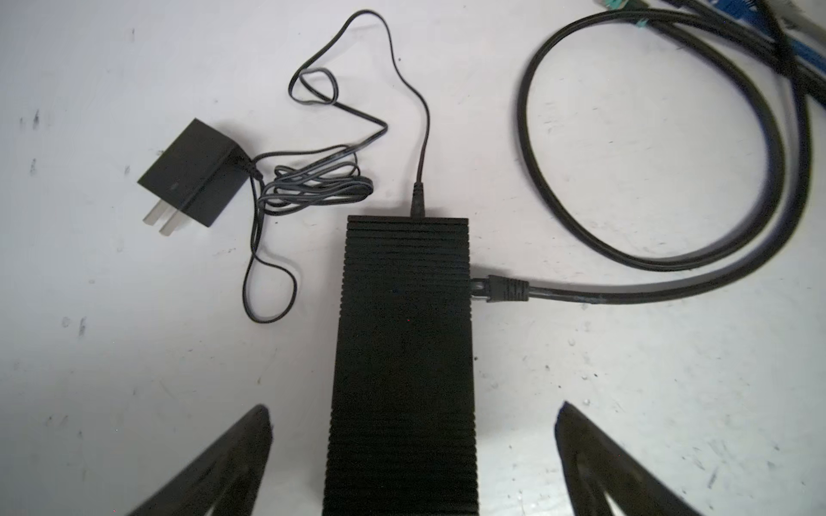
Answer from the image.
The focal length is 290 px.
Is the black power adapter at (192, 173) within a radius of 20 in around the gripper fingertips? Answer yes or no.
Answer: Yes
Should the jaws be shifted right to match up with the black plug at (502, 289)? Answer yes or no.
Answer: Yes
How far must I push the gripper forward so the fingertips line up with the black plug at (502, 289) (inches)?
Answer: 2.7 in
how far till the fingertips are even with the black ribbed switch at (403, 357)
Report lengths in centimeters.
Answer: 4.0 cm
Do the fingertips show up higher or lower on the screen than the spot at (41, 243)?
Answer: Lower
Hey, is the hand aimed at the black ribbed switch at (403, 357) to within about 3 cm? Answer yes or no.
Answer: Yes
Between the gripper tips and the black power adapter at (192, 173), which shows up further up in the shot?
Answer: The black power adapter at (192, 173)
